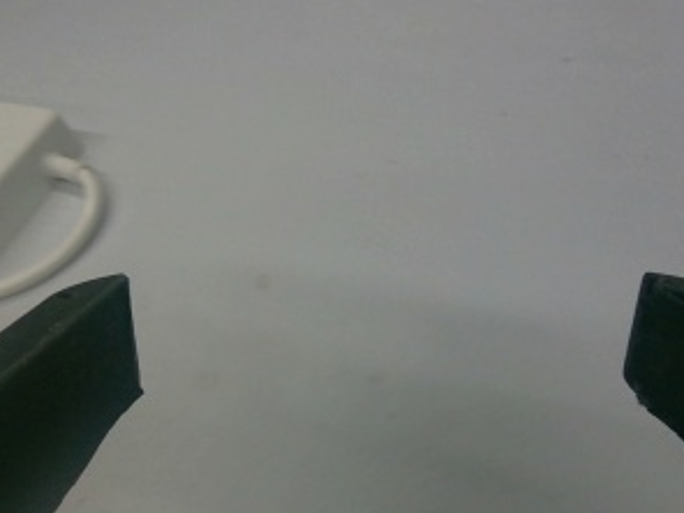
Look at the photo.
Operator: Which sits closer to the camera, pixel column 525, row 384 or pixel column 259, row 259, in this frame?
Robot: That's pixel column 525, row 384.
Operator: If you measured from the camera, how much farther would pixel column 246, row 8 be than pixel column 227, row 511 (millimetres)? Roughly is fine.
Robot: 188 millimeters farther.
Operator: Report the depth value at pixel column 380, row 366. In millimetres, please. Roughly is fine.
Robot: Roughly 170 millimeters from the viewpoint.
